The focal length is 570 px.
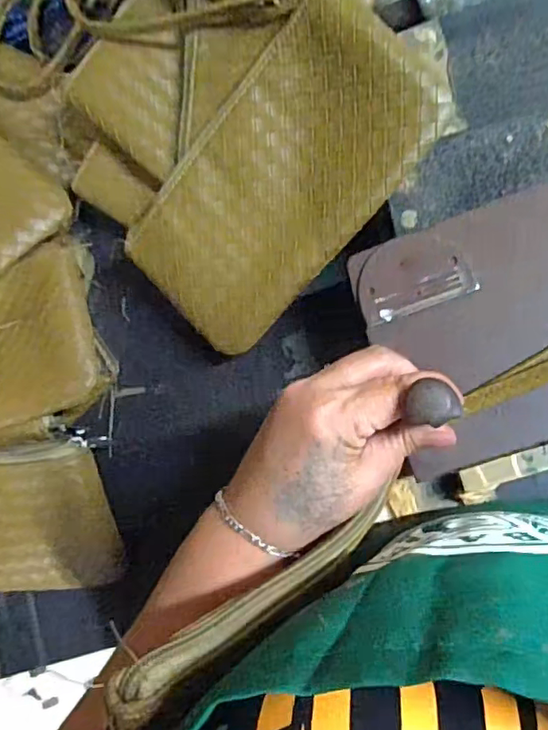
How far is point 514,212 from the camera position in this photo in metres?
0.31

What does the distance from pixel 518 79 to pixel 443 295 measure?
0.564 ft

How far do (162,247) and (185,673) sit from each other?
277 mm

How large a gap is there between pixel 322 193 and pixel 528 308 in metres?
0.14

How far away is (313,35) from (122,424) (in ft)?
0.93

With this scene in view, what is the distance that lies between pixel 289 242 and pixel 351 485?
0.581ft

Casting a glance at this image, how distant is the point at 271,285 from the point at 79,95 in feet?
0.61

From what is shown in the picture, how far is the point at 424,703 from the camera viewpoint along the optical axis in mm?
157

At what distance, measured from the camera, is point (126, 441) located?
43.4 cm

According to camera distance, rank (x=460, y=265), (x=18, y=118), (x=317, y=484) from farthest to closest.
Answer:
1. (x=18, y=118)
2. (x=460, y=265)
3. (x=317, y=484)

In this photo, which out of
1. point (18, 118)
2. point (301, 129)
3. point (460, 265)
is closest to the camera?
point (460, 265)

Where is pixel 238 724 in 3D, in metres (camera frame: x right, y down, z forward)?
(-0.011, 0.107, 0.161)

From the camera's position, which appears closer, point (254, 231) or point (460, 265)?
point (460, 265)

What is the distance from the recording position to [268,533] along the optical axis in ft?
0.82

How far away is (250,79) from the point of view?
0.36 meters

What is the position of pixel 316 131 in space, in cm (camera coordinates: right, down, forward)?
(2.7, -13.6, 35.4)

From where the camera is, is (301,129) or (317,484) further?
(301,129)

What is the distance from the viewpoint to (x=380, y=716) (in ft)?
0.50

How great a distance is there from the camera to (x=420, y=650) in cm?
14.2

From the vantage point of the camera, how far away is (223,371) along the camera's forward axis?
1.399 ft

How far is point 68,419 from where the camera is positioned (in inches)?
17.17

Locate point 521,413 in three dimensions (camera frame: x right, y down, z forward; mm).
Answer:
(132, 26, 294)
